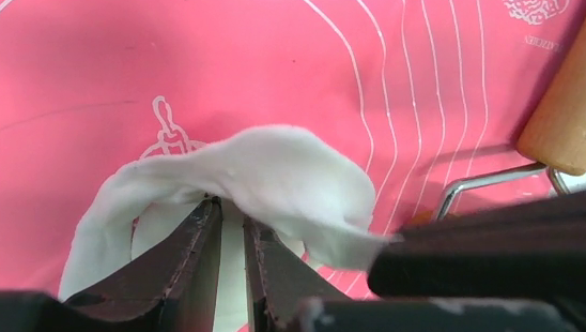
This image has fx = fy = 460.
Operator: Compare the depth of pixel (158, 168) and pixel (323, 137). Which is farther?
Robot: Pixel (323, 137).
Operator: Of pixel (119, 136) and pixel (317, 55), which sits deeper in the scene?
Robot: Pixel (317, 55).
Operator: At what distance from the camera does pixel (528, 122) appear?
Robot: 216 mm.
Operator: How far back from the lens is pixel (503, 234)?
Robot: 90 mm.
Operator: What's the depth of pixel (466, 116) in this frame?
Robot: 202 mm.
